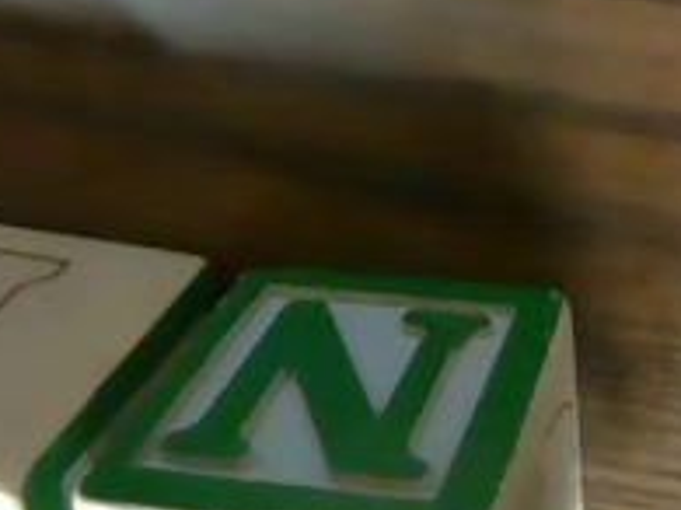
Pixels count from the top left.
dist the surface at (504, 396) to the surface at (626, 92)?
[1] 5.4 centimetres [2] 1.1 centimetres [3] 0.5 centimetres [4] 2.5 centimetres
[4] 2.5 centimetres
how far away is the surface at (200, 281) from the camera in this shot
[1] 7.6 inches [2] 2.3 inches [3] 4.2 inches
[3] 4.2 inches
